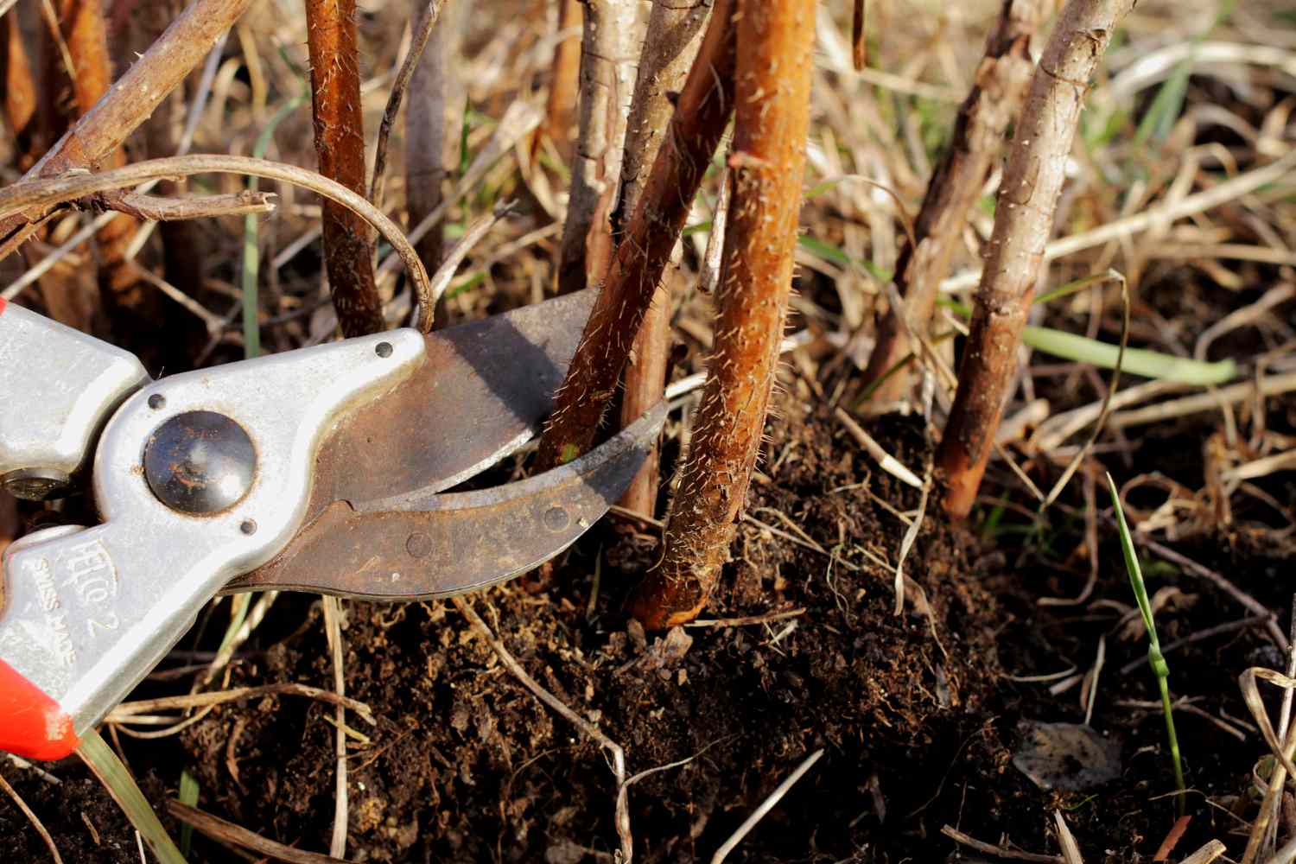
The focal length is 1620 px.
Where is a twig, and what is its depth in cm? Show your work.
Location: (236, 697)
Edge pixels: (109, 713), (363, 702)
Apparent size = √((363 - 109)² + (713 - 702)²) = 254 px
Physical size ≈ 3.8 cm
Depth = focal length × physical size / apparent size = 1620 × 3.8 / 254 = 24.2 cm
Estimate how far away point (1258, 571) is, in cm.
28.3
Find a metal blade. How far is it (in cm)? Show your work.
Location: (458, 531)
Edge pixels: (225, 589), (648, 449)
Apparent size = √((648 - 225)² + (589 - 449)²) = 446 px
Physical size ≈ 6.0 cm
Depth = focal length × physical size / apparent size = 1620 × 6.0 / 446 = 21.8 cm
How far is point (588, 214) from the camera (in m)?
0.24
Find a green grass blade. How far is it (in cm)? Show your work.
Location: (1151, 640)
Edge pixels: (1109, 474), (1182, 814)
Apparent size = √((1182 - 1109)² + (814 - 474)²) = 348 px
Physical size ≈ 5.0 cm
Depth = focal length × physical size / apparent size = 1620 × 5.0 / 348 = 23.3 cm
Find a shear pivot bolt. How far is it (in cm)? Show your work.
Location: (200, 462)
Edge pixels: (144, 460), (256, 464)
Apparent size = √((256 - 144)² + (464 - 460)²) = 112 px
Physical size ≈ 1.5 cm
Depth = focal length × physical size / apparent size = 1620 × 1.5 / 112 = 21.7 cm
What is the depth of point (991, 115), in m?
0.26
